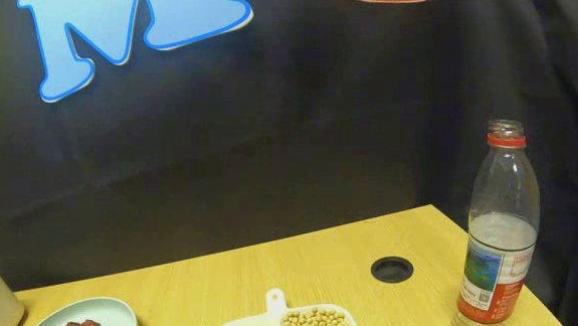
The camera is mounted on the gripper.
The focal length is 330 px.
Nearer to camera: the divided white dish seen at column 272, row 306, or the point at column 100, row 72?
Looks like the divided white dish seen at column 272, row 306.

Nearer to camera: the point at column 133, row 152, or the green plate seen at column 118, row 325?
Looks like the green plate seen at column 118, row 325.

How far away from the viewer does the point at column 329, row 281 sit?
Around 35.2cm.

